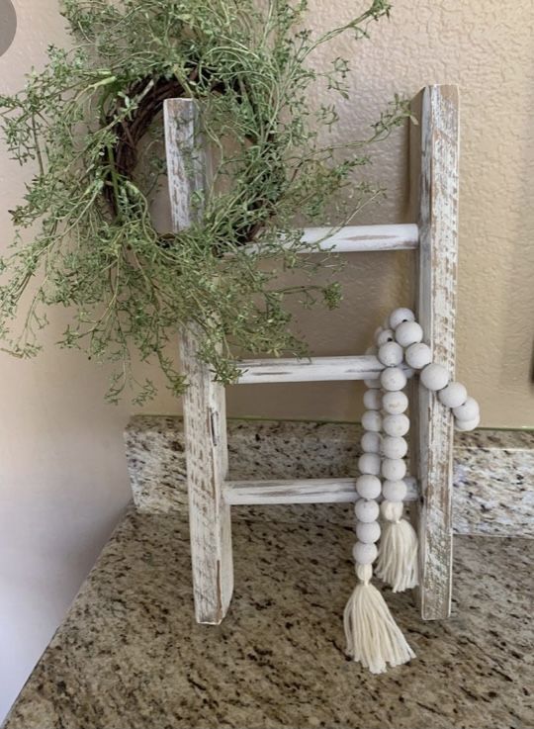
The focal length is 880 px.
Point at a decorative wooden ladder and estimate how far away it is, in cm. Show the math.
Location: (354, 367)
Opposite edges: (220, 620), (429, 86)
Apparent size = sqrt((429 - 220)**2 + (620 - 86)**2) = 573 px
True size ~ 50.2 cm
Distance from the camera = focal length * true size / apparent size = 880 * 50.2 / 573 = 77.1 cm
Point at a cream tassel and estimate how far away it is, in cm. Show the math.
Location: (373, 627)
Opposite edges: (357, 565), (385, 671)
Apparent size = sqrt((385 - 357)**2 + (671 - 565)**2) = 110 px
True size ~ 9.6 cm
Distance from the camera = focal length * true size / apparent size = 880 * 9.6 / 110 = 76.8 cm
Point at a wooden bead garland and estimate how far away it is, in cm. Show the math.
Location: (392, 468)
Opposite edges: (371, 670), (412, 314)
Apparent size = sqrt((412 - 371)**2 + (670 - 314)**2) = 358 px
True size ~ 31.6 cm
Distance from the camera = focal length * true size / apparent size = 880 * 31.6 / 358 = 77.7 cm
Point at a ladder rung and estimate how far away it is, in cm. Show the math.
Location: (300, 491)
Opposite edges: (224, 493), (416, 489)
Apparent size = sqrt((416 - 224)**2 + (493 - 489)**2) = 192 px
True size ~ 17.4 cm
Distance from the camera = focal length * true size / apparent size = 880 * 17.4 / 192 = 79.7 cm
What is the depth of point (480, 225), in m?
0.821
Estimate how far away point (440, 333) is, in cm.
75.2
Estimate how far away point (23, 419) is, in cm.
97.4
